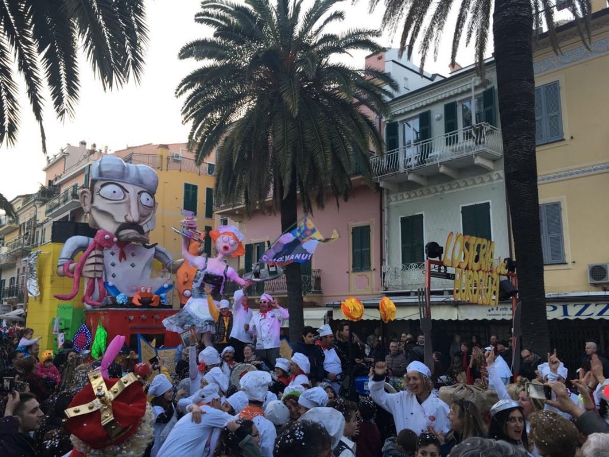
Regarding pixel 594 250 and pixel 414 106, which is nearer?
pixel 594 250

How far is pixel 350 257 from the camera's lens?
71.5 feet

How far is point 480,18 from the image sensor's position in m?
14.3

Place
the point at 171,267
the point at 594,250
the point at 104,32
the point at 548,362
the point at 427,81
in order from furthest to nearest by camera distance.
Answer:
1. the point at 427,81
2. the point at 171,267
3. the point at 594,250
4. the point at 104,32
5. the point at 548,362

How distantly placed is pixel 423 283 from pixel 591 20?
31.2 ft

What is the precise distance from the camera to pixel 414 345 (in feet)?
39.8

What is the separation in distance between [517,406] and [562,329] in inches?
495

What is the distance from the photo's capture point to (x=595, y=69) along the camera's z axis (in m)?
15.6

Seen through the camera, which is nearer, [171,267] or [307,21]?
[307,21]

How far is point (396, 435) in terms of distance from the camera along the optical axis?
18.8 ft

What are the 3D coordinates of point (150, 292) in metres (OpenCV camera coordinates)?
(-5.15, 2.13, 18.06)

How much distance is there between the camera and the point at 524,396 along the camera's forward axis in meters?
4.86

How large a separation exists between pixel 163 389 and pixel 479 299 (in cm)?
625

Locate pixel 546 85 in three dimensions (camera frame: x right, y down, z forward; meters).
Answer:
(7.49, -4.41, 16.66)

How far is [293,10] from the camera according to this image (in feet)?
52.9

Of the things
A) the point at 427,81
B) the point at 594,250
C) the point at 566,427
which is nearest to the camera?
the point at 566,427

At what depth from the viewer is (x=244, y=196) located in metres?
17.9

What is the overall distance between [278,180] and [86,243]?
718cm

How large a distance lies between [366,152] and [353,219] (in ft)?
19.4

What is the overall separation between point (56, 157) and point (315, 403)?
147 ft

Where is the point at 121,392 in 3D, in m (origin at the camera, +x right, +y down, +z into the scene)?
(-1.08, 0.97, 3.19)

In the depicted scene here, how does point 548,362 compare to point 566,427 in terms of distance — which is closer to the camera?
point 566,427

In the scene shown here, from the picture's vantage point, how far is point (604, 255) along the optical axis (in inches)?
583
